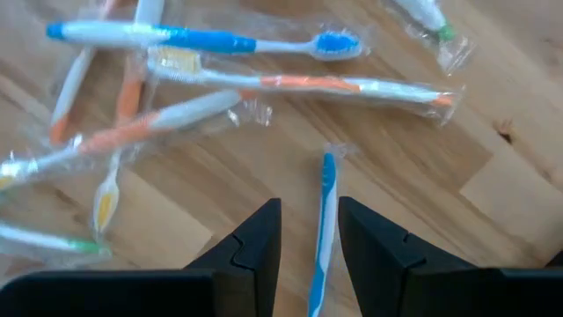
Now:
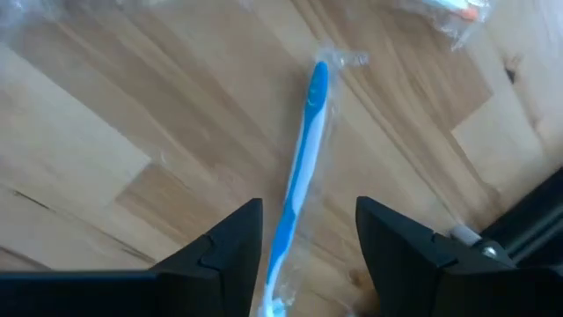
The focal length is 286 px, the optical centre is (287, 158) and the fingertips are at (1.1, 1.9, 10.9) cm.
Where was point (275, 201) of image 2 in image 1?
[308, 262]
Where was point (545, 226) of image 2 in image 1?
out of view
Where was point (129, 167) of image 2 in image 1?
[199, 241]
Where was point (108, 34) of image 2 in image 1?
[186, 155]
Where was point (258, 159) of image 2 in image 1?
[291, 229]
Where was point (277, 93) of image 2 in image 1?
[299, 179]
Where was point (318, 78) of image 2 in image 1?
[328, 165]
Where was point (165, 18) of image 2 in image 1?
[220, 141]
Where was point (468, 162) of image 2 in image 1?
[485, 217]
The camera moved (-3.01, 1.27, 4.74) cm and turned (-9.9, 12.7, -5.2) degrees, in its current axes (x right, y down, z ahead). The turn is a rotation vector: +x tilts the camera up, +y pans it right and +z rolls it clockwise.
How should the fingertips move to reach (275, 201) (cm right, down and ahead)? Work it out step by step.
Match in image 1: (308, 262)
Lens distortion: small
Corrected for the turn = (308, 262) rotated by (9.9, -12.7, 5.2) degrees = (238, 208)
Disparity in x = 238 − 275 = -37 px
Pixels from centre = 238 − 287 = -49 px
Depth = (focal length × move right − pixels from centre × move ahead) / disparity = (286 × (-3.01) − (-49) × 4.74) / (-37) = (-860.86 − (-232.26)) / (-37) = -628.6 / (-37) = 17.0 cm
Right of the camera = (x − centre x) × depth / focal length = (275 − 287) × 17.0 / 286 = -0.7 cm
Down from the camera = (y − centre y) × depth / focal length = (201 − 158) × 17.0 / 286 = 2.6 cm
From the fingertips = (right, down, depth) − fingertips = (-0.7, 2.6, 17.0) − (1.1, 1.9, 10.9) = (-1.8, 0.7, 6.1) cm
Would closing now pinch that exact spot? no
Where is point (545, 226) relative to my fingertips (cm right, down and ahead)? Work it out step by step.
Match in image 1: out of view, so can't triangulate
Estimated depth ≈ 20.9 cm
Right of the camera ≈ 19.1 cm
Down from the camera ≈ 5.0 cm
From the fingertips = (right, down, depth) − fingertips = (19.1, 5.0, 20.9) − (1.1, 1.9, 10.9) = (18.0, 3.1, 10.0) cm
Would closing now pinch that exact spot? no
